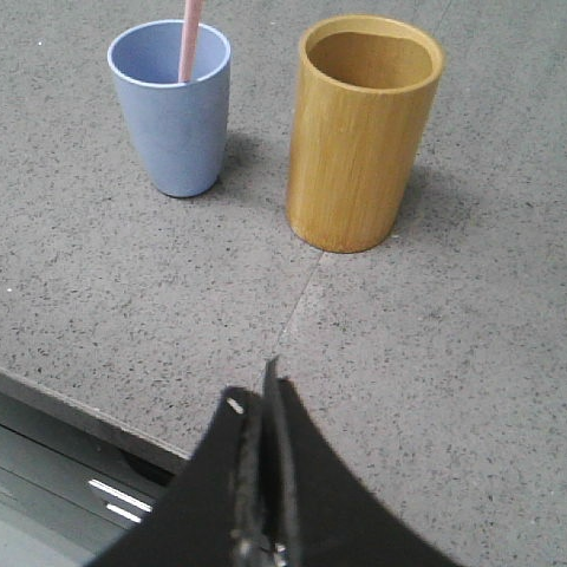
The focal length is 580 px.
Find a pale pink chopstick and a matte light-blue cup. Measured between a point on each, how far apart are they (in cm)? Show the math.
Pale pink chopstick: pixel (190, 28), depth ≈ 30.4 cm
Matte light-blue cup: pixel (175, 118), depth ≈ 37.0 cm
Difference across the image ≈ 3.4 cm
Depth difference = 37.0 − 30.4 = 6.6 cm
Distance = √(difference across the image² + depth difference²) = √(3.4² + 6.6²) = 7.4 cm
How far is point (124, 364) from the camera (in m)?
0.353
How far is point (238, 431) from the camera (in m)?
0.093
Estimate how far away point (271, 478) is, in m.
0.093
